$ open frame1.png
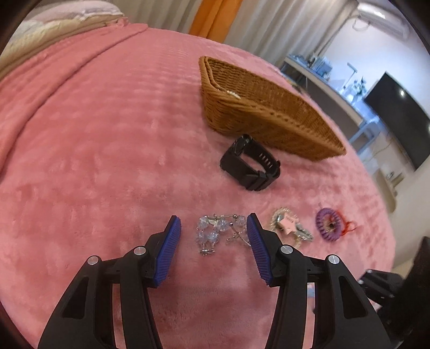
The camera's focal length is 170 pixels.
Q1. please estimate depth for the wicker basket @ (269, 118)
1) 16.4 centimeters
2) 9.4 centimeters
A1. 1

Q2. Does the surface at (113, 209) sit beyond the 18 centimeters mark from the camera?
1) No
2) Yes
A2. 1

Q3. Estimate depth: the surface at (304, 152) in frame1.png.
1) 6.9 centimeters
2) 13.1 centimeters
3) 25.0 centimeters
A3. 3

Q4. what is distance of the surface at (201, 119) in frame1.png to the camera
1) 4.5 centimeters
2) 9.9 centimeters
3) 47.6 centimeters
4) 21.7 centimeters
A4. 4

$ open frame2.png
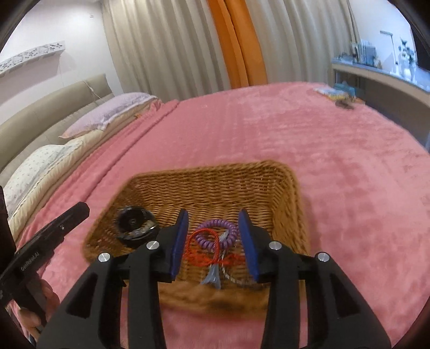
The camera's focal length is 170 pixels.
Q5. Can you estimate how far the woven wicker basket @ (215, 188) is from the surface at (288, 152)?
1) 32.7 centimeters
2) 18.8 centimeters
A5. 2

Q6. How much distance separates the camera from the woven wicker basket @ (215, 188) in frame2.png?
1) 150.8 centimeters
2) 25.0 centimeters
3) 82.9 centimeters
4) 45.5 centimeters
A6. 2

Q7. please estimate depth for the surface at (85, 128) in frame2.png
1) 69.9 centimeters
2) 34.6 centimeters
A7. 1

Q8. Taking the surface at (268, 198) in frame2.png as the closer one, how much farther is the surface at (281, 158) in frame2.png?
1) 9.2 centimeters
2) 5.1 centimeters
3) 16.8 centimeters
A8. 1

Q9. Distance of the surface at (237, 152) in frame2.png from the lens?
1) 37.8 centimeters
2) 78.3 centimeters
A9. 1

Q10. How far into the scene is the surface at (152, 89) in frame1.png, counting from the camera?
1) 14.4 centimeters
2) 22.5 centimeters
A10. 2

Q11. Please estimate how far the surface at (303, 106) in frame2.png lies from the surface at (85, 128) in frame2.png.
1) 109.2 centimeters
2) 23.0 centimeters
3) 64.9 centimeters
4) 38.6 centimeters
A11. 1

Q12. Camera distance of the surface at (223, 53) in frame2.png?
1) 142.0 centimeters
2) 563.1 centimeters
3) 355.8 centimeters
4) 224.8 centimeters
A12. 1

